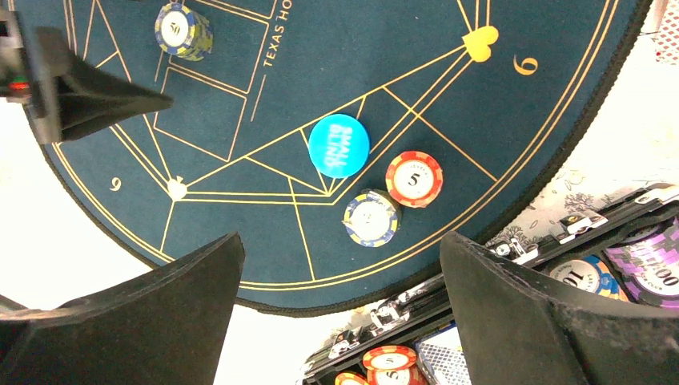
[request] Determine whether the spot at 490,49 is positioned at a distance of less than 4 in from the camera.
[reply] no
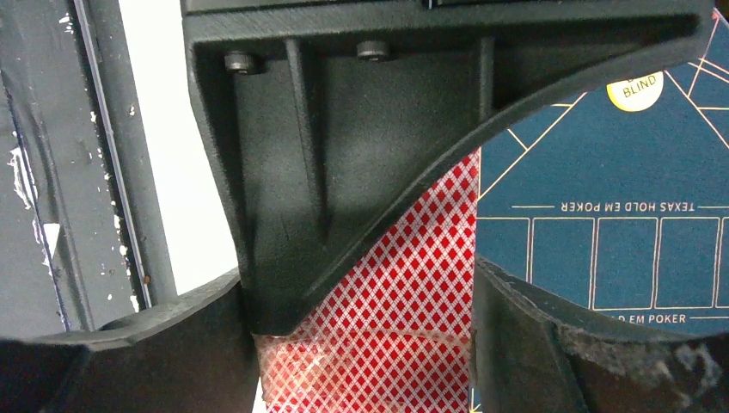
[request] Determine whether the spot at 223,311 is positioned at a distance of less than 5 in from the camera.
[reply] yes
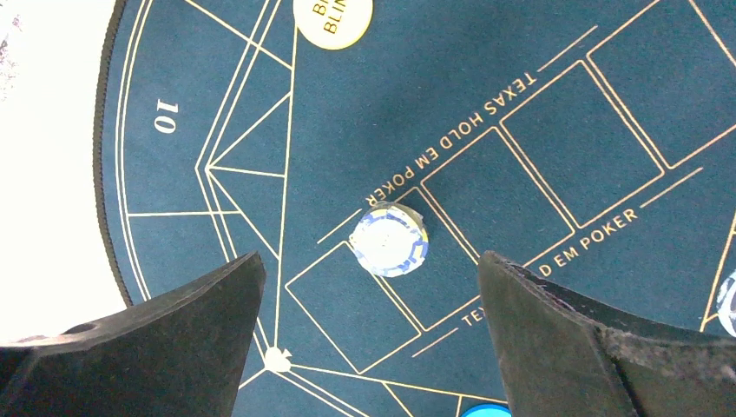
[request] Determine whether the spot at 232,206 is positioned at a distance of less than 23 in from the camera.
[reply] yes
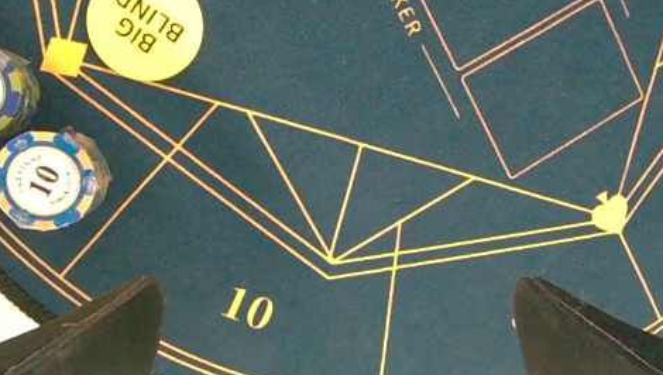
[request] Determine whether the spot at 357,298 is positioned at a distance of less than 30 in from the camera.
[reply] yes
